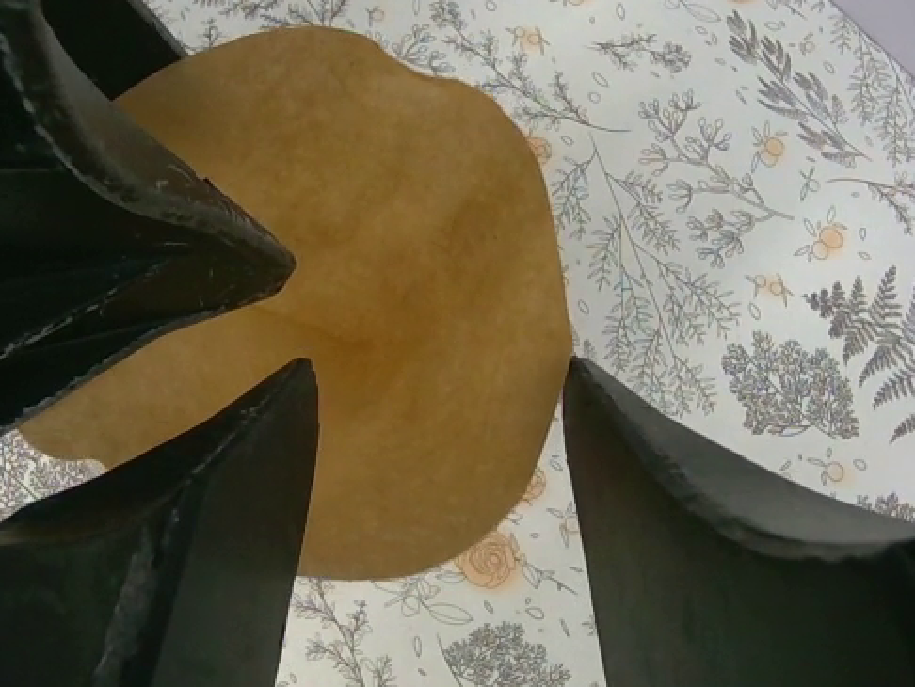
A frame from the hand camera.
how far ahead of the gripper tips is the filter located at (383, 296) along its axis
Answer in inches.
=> approximately 1.2 inches
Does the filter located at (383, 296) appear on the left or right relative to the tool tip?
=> left
